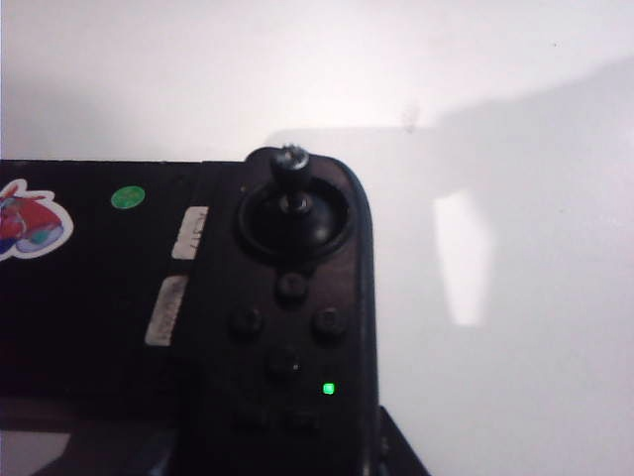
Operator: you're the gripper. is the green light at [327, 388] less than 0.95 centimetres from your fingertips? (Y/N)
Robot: N
